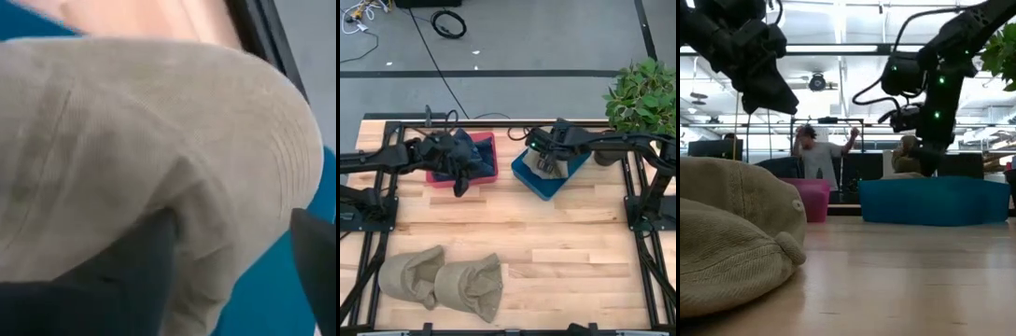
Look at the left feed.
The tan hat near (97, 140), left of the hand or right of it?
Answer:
Left
